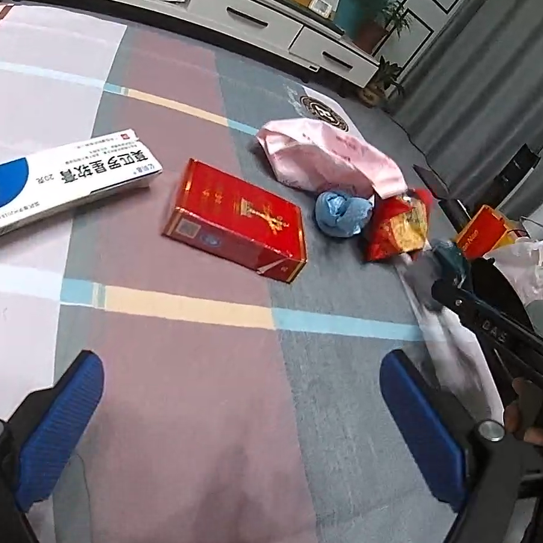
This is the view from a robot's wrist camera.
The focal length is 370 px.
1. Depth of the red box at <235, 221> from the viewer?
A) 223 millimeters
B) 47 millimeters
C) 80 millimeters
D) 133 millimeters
A) 223 millimeters
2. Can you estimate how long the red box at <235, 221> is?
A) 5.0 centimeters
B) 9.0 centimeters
B) 9.0 centimeters
